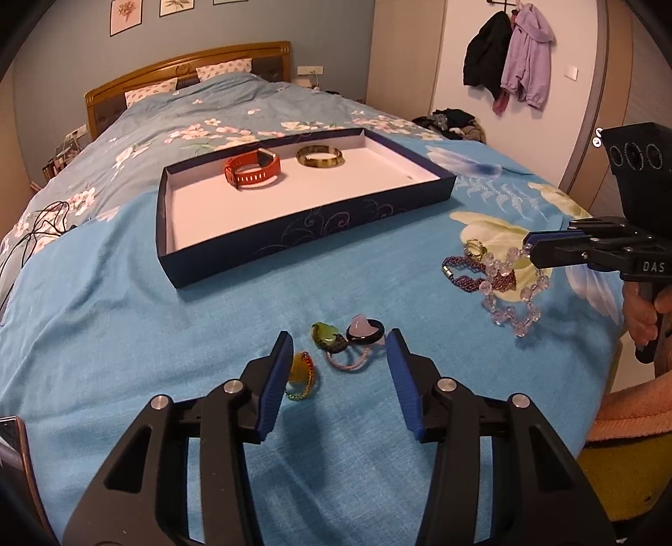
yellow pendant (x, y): (300, 376)
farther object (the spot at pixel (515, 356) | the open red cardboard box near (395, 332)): Not visible
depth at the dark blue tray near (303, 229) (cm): 20
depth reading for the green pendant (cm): 14
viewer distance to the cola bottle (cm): Not visible
